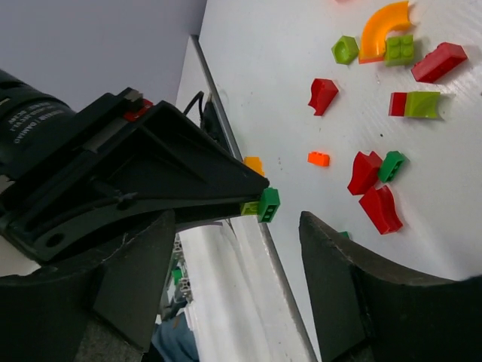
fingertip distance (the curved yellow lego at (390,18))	17.3 cm.
